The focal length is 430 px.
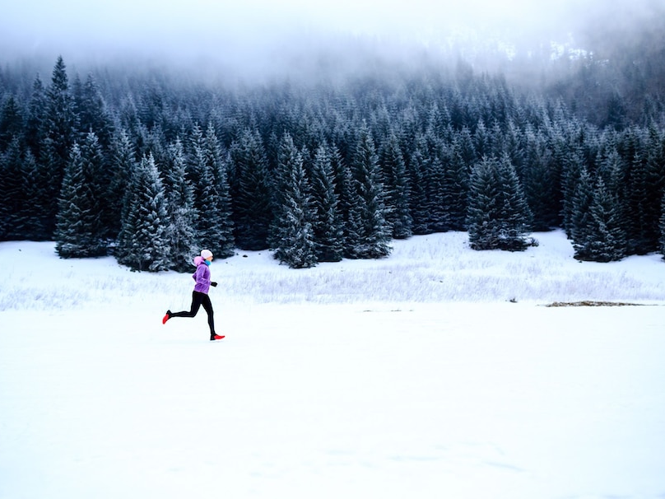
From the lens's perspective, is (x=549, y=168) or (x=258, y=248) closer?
(x=258, y=248)

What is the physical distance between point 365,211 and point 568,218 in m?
27.2

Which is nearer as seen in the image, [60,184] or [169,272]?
[169,272]

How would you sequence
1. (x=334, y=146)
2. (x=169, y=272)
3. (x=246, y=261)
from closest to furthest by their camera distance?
(x=169, y=272)
(x=246, y=261)
(x=334, y=146)

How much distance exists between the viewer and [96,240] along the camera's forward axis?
43.8 metres

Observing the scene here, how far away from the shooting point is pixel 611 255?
136ft

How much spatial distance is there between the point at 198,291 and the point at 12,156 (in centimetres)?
5275

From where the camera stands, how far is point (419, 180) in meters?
58.4

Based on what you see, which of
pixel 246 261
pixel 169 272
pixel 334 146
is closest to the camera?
pixel 169 272

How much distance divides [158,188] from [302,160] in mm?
15813

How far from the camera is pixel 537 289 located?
2280cm

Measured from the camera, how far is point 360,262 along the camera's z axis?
44.9 m

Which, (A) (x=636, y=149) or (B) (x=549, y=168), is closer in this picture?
(A) (x=636, y=149)

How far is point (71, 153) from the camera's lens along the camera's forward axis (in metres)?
44.1

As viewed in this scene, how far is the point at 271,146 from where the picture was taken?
68788mm

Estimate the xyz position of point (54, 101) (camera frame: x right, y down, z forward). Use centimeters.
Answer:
(-4050, -2154, 6167)

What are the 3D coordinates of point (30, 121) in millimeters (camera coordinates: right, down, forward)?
(-45188, -19173, 63278)

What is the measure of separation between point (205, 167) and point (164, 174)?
4.92 m

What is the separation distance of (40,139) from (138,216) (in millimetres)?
31234

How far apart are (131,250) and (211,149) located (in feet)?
53.6

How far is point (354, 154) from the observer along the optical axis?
55924mm

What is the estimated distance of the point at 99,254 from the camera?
43887mm

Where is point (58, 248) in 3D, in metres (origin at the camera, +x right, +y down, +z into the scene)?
(-27.03, -0.12, 41.66)
